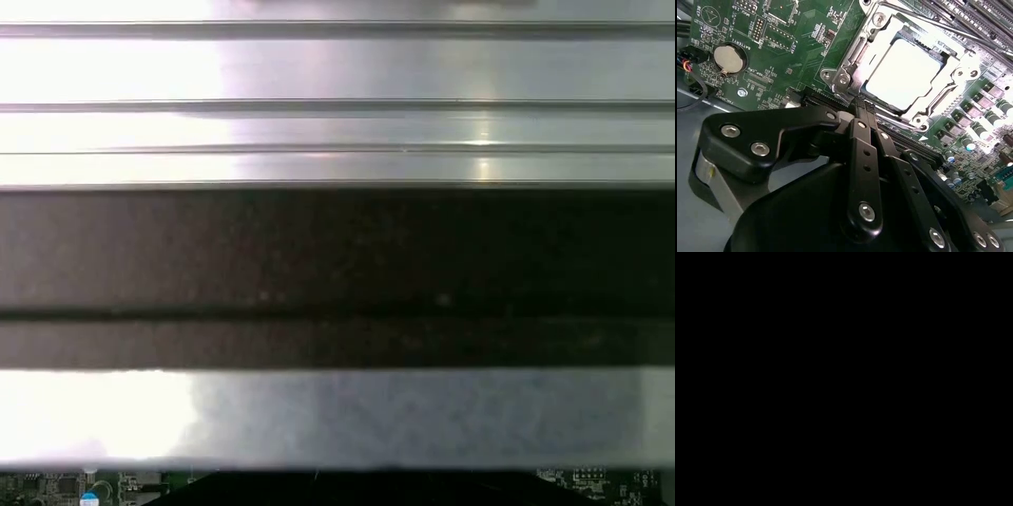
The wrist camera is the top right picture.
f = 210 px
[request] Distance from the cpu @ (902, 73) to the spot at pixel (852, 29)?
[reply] 1.8 in
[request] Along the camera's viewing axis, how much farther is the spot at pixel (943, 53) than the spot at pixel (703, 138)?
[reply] 2.9 in
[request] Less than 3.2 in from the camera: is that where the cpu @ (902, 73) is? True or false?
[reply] false
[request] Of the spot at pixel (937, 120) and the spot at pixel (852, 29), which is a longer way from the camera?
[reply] the spot at pixel (937, 120)
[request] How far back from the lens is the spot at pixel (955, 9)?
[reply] 5.1 in
